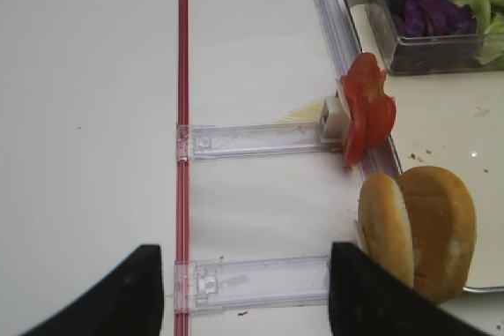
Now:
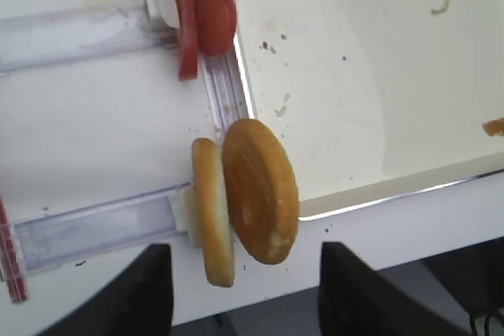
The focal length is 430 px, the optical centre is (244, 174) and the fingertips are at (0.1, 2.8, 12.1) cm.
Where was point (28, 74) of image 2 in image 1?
[230, 160]
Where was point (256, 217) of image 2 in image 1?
[428, 247]
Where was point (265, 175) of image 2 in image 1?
[437, 191]
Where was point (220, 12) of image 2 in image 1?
[383, 109]
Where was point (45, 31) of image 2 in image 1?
[247, 136]
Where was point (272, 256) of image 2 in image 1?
[450, 272]
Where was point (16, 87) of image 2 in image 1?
[220, 168]
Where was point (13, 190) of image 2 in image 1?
[202, 239]
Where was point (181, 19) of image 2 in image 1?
[353, 112]
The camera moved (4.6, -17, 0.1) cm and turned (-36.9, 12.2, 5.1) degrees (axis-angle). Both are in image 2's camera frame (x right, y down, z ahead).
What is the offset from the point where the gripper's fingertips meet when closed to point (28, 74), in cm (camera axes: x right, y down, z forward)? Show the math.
Same point in image 1: (230, 160)
Lens distortion: small
Without the rotation = (230, 160) rotated by (36.9, -12.2, -5.1) degrees = (98, -172)
Disparity in y = -172 - 74 = -246 px
Pixels from centre = -172 - 174 = -346 px
Depth = (focal length * move down - pixels from centre * move ahead) / disparity = (430 * (-17) - (-346) * 0.1) / (-246) = (-7310 - (-34.6)) / (-246) = -7275.4 / (-246) = 29.6 cm
Right of the camera ≈ -14.7 cm
Down from the camera ≈ -6.8 cm
Offset = (right, down, depth) - fingertips = (-14.7, -6.8, 29.6) - (0.1, 2.8, 12.1) = (-14.8, -9.6, 17.5) cm
If I closed now, would that point be between the fingertips? no
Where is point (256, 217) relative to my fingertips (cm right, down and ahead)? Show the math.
Same point in image 1: (428, 247)
Lens distortion: small
Without the rotation = (428, 247) rotated by (36.9, -12.2, -5.1) degrees = (332, -58)
Disparity in y = -58 - 217 = -275 px
Pixels from centre = -58 - 174 = -232 px
Depth = (focal length * move down - pixels from centre * move ahead) / disparity = (430 * (-17) - (-232) * 0.1) / (-275) = (-7310 - (-23.2)) / (-275) = -7286.8 / (-275) = 26.5 cm
Right of the camera = (x - centre x) * depth / focal length = (256 - 244) * 26.5 / 430 = 0.7 cm
Down from the camera = (y - centre y) * depth / focal length = (217 - 174) * 26.5 / 430 = 2.6 cm
Offset = (right, down, depth) - fingertips = (0.7, 2.6, 26.5) - (0.1, 2.8, 12.1) = (0.6, -0.2, 14.4) cm
If I closed now, would that point be between the fingertips? no
